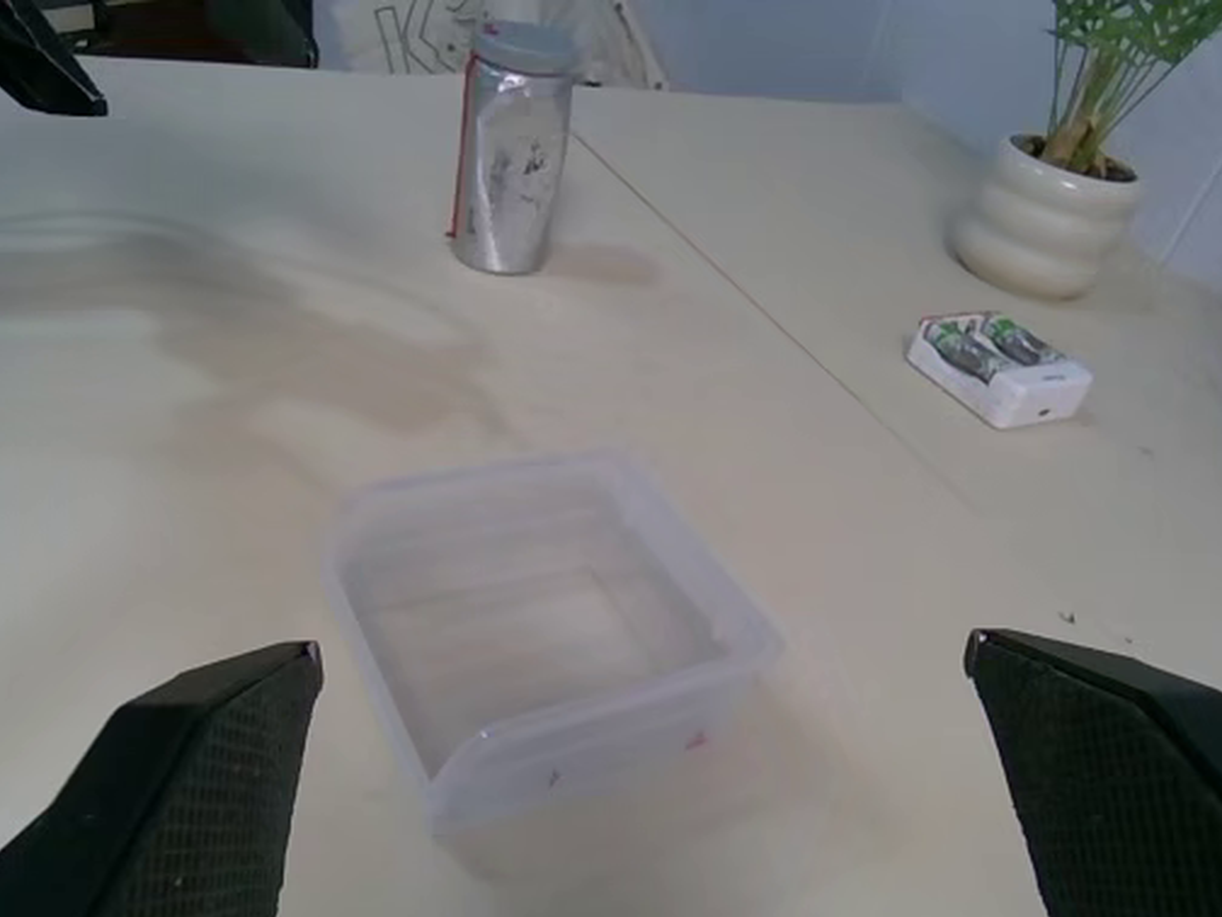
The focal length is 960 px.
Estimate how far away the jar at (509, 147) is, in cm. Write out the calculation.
Physical size: about 5.3 cm
Opposite edges: (459, 142), (565, 154)
Apparent size = sqrt((565 - 459)^2 + (154 - 142)^2) = 107 px
Distance from the camera = focal length * physical size / apparent size = 960 * 5.3 / 107 = 47.6 cm
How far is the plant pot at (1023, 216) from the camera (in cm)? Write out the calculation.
Physical size: about 9.9 cm
Opposite edges: (970, 197), (1114, 248)
Apparent size = sqrt((1114 - 970)^2 + (248 - 197)^2) = 153 px
Distance from the camera = focal length * physical size / apparent size = 960 * 9.9 / 153 = 62.1 cm
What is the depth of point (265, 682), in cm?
8.7
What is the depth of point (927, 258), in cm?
66.5
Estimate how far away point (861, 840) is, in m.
0.28
